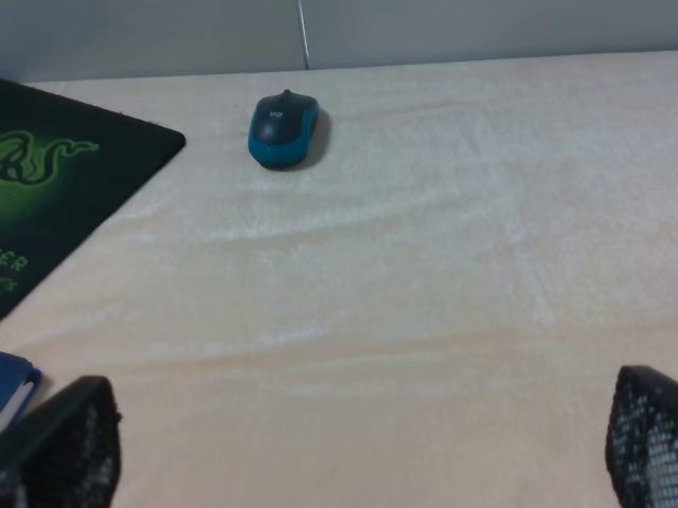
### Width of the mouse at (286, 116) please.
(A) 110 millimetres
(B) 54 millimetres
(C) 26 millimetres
(B)

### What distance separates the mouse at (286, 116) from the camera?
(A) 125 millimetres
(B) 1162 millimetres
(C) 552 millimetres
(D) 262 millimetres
(C)

